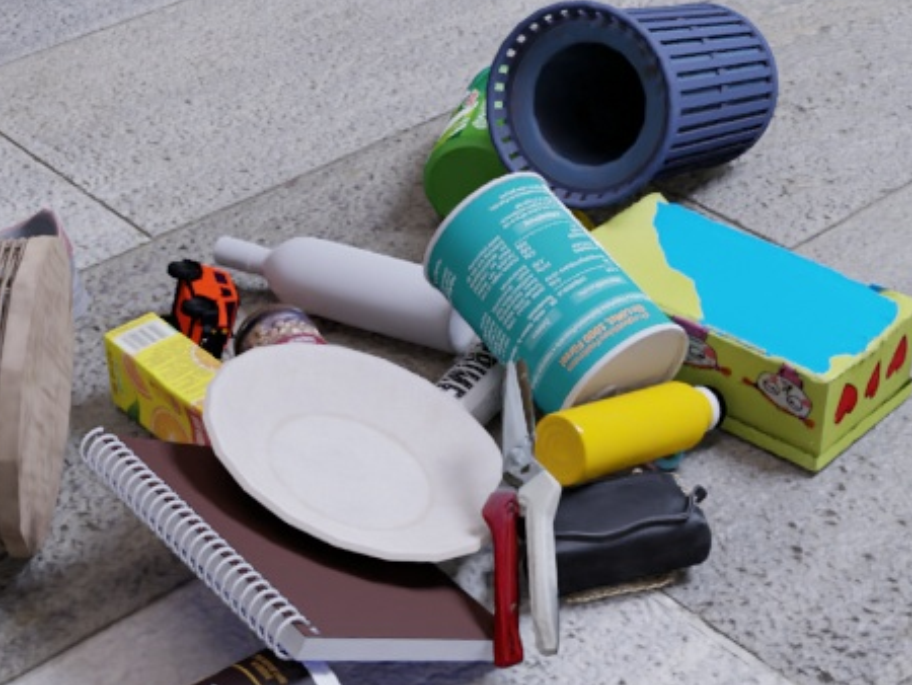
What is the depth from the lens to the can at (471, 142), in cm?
141.3
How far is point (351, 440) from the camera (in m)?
1.06
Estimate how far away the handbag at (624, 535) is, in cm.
108.0
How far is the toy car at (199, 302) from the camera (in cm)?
125.5
